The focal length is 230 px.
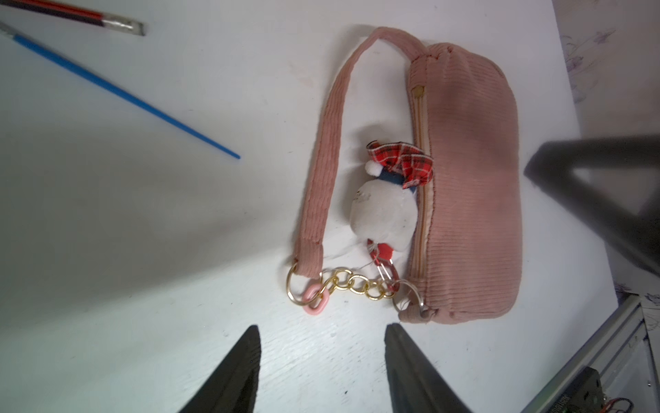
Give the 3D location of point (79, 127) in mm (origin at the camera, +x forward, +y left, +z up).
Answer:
(137, 146, 42)

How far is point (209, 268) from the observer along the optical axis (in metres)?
0.157

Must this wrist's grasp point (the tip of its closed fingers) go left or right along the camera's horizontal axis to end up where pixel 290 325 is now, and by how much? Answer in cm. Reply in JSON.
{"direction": "left", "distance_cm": 2.7}

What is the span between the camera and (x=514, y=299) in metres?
0.241

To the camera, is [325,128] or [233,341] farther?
[325,128]

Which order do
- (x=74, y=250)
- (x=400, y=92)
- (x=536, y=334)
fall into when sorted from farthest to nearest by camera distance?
(x=536, y=334) > (x=400, y=92) > (x=74, y=250)

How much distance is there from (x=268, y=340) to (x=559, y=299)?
40.5cm

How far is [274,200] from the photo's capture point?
0.179m

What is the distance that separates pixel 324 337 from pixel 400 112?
0.686ft

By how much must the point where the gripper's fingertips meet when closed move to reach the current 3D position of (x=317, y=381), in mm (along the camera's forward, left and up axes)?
(87, 7, -80)

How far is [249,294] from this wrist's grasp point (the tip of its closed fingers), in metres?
0.091

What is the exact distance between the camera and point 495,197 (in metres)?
0.256

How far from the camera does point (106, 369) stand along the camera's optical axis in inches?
5.28

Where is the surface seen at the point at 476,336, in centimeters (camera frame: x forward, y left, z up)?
(25.7, -16.7, -13.8)

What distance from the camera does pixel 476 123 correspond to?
0.778 feet

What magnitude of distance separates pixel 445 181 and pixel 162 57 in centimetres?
25.4

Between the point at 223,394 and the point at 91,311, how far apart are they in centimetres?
12.9

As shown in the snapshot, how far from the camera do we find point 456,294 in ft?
0.677

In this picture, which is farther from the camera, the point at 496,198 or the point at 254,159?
the point at 496,198

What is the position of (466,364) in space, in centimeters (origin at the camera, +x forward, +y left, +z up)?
(24.8, -15.1, -16.2)

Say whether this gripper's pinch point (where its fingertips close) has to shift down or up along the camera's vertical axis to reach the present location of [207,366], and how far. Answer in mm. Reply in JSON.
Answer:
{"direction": "down", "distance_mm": 50}

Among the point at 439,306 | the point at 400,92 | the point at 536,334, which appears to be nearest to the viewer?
the point at 439,306

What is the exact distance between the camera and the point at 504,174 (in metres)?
0.260

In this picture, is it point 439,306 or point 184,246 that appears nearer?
point 184,246

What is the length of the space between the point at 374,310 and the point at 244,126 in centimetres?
18.1

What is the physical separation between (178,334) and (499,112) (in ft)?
1.118

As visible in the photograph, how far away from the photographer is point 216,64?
17.0 cm
